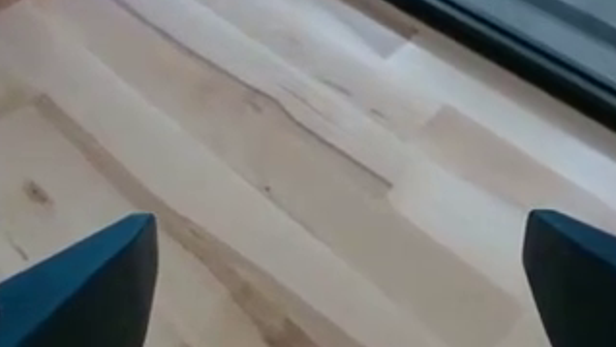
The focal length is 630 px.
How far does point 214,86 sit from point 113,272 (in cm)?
34.5

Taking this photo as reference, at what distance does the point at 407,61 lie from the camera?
0.435 metres

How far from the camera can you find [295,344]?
0.323 m

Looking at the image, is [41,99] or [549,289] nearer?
[549,289]

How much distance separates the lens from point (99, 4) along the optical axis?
1.540 feet

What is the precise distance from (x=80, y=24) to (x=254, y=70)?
140 millimetres

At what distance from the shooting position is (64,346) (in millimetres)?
73

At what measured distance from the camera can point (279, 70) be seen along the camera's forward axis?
0.430 meters

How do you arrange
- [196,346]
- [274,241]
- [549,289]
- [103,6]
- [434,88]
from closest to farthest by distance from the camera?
1. [549,289]
2. [196,346]
3. [274,241]
4. [434,88]
5. [103,6]

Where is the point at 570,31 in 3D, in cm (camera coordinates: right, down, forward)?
(69.6, -37.6, 166.3)

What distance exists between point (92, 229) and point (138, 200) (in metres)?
0.031

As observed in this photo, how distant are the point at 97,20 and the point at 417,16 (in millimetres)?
236

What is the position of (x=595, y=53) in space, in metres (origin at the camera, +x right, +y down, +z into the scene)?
(0.740, -0.310, 1.616)

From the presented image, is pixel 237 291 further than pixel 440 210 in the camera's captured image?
No

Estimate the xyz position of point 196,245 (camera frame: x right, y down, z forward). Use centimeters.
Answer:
(-6.2, 4.0, 35.5)

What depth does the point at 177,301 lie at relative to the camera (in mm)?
336

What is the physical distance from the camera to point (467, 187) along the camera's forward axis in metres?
0.376

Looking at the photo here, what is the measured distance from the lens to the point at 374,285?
1.119 ft

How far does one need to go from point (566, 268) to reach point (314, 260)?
25.8 cm

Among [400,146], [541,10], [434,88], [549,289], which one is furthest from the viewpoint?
[541,10]

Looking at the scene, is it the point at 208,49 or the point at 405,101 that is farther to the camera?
the point at 208,49

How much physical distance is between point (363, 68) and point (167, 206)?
0.532 feet

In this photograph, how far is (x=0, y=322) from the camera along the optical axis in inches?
2.67
